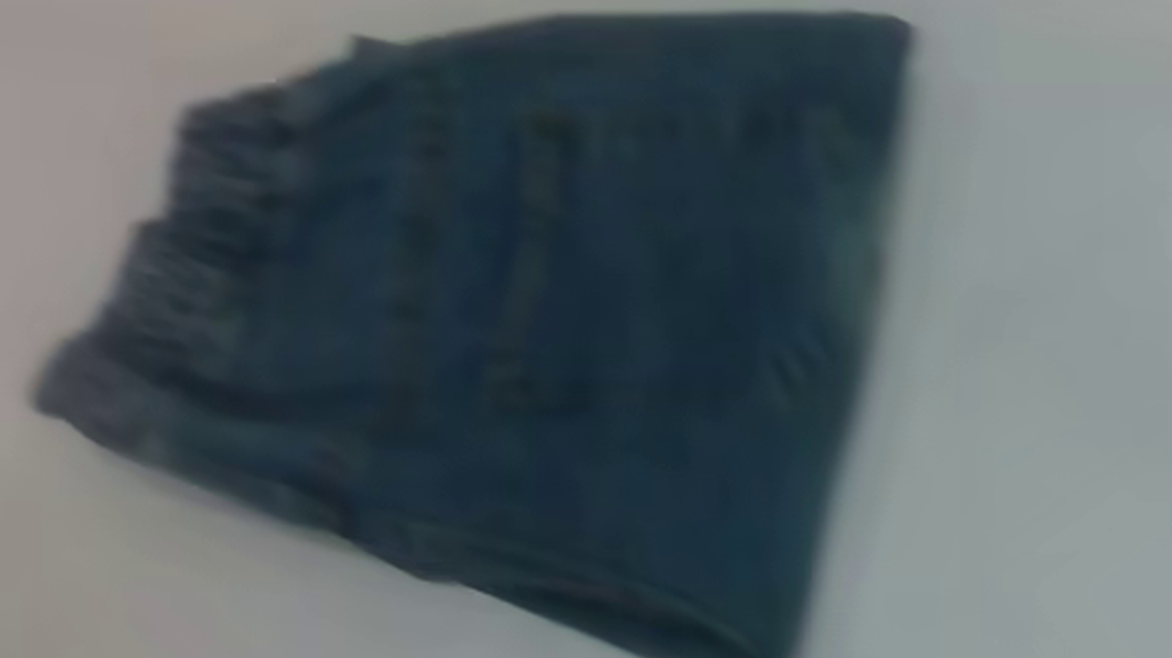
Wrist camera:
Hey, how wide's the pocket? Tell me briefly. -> Maybe 11.9 cm.
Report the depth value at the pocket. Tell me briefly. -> I'd say 59.8 cm.
